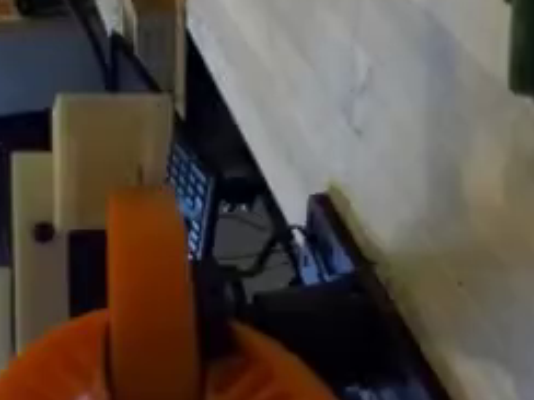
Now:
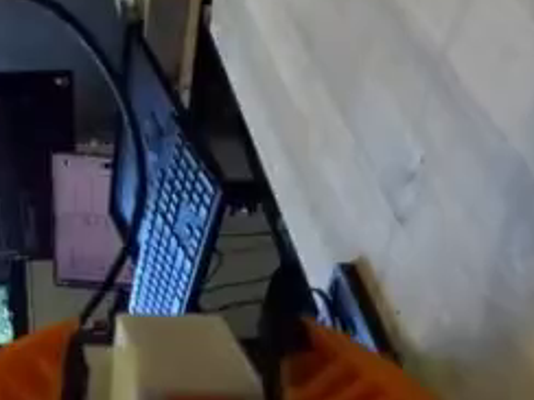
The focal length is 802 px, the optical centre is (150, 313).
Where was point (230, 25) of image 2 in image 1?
[201, 12]
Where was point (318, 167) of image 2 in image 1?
[287, 114]
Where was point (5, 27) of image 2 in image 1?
[7, 79]
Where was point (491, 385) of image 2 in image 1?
[449, 256]
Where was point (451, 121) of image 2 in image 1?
[388, 21]
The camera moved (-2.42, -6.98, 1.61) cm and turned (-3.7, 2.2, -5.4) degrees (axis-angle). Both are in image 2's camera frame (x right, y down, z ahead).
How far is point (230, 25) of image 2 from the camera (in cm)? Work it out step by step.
Match in image 1: (201, 12)
Lens distortion: small
With the camera's turn undone = (201, 12) rotated by (3.7, -2.2, 5.4) degrees = (202, -43)
Parallax in y = -43 - 25 = -68 px
Pixels from centre = -43 - 313 = -356 px
Depth = (focal length * move down - pixels from centre * move ahead) / parallax = (802 * (-6.98) - (-356) * 1.61) / (-68) = (-5597.96 - (-573.16)) / (-68) = -5024.8 / (-68) = 73.9 cm
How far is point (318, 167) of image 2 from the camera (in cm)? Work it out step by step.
Match in image 1: (287, 114)
Lens distortion: small
With the camera's turn undone = (287, 114) rotated by (3.7, -2.2, 5.4) degrees = (278, 72)
Parallax in y = 72 - 167 = -95 px
Pixels from centre = 72 - 313 = -241 px
Depth = (focal length * move down - pixels from centre * move ahead) / parallax = (802 * (-6.98) - (-241) * 1.61) / (-95) = (-5597.96 - (-388.01)) / (-95) = -5209.95 / (-95) = 54.8 cm
